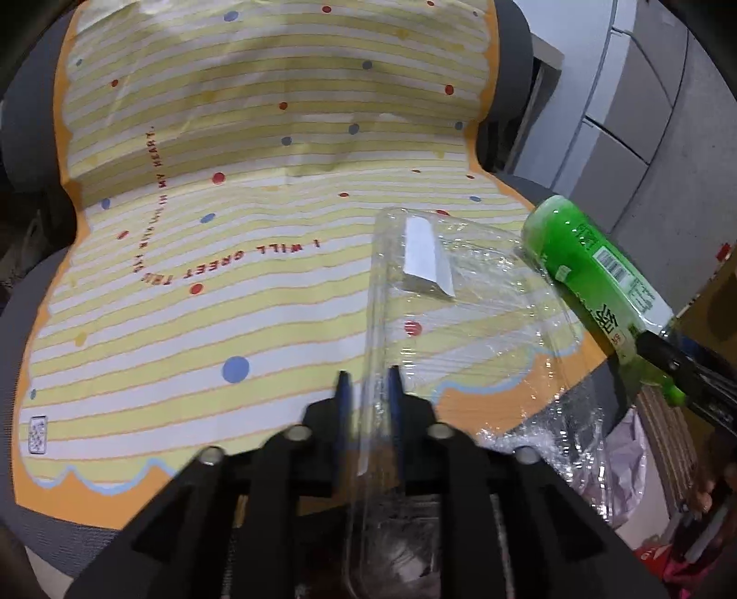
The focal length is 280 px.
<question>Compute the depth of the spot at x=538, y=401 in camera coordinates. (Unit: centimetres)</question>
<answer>13.8 centimetres or so.</answer>
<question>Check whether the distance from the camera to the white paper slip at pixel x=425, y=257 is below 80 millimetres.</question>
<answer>No.</answer>
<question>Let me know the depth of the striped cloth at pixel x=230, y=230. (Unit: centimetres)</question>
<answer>Roughly 20.5 centimetres from the viewpoint.</answer>
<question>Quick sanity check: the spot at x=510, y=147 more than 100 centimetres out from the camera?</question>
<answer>No.</answer>
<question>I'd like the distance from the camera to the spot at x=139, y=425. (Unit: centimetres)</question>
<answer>That's 10.5 centimetres.</answer>
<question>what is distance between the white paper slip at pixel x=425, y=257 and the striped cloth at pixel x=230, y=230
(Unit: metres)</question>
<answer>Somewhere around 0.155 metres.</answer>
